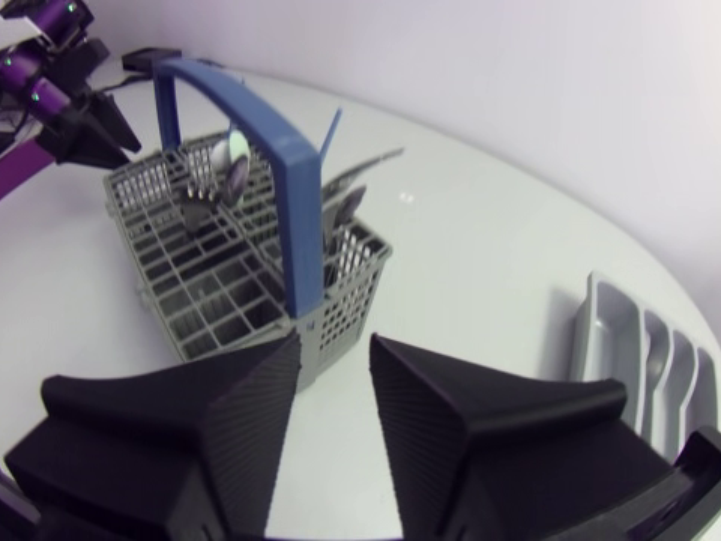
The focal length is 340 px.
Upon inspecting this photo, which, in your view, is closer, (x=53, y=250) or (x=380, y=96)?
(x=53, y=250)

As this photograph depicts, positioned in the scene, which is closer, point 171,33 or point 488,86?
point 488,86

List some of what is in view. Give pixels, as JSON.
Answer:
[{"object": "blue handle", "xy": [272, 158]}, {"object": "organizer", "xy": [639, 353]}]

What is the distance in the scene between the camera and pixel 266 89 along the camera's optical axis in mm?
700

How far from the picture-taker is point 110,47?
40.66 inches

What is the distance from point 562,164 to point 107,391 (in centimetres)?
71.5

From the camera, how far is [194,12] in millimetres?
731

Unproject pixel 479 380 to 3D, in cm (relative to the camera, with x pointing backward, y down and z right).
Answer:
(-6.1, 2.1, 2.3)

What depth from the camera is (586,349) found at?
27.2 centimetres

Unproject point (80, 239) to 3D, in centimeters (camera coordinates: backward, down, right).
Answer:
(-32.9, -3.5, -35.9)

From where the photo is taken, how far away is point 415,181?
506 millimetres

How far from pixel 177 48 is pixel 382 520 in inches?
51.42

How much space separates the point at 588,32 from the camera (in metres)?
0.378

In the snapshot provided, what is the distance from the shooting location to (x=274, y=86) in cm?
71.8

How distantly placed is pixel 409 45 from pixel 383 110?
0.162 m

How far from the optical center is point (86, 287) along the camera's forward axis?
11.39 inches

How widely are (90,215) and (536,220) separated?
66.7 centimetres

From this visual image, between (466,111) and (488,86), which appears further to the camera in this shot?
(466,111)
